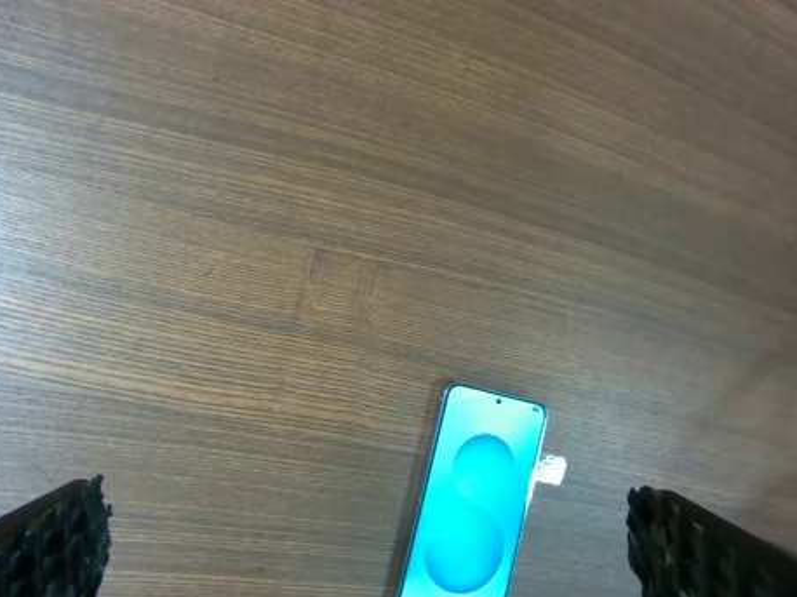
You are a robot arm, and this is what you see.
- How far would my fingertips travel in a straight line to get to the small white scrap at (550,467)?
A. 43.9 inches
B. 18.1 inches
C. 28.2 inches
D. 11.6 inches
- D.
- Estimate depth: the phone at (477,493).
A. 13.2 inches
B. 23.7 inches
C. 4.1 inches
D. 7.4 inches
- A.
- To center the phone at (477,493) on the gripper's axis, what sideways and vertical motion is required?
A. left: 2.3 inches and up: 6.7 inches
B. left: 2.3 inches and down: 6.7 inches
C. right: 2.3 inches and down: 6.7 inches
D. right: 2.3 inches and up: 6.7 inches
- C.
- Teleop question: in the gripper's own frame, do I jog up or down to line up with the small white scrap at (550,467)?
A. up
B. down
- B.
